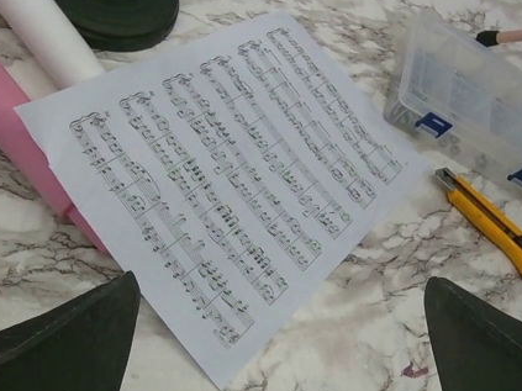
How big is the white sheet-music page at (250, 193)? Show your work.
Real size ≈ 20.9 cm
Edge pixels: (134, 65), (325, 277)
Size in the image = √((325 - 134)² + (277 - 65)²) = 285 px
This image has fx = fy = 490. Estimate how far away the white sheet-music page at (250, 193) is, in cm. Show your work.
Distance = focal length × real size / size in the image = 490 × 20.9 / 285 = 35.9 cm
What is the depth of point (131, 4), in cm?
37.6
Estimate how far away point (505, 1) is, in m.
0.679
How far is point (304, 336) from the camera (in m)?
0.355
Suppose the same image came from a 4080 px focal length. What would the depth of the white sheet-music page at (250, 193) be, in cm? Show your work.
Distance = focal length × real size / size in the image = 4080 × 20.9 / 285 = 299.2 cm
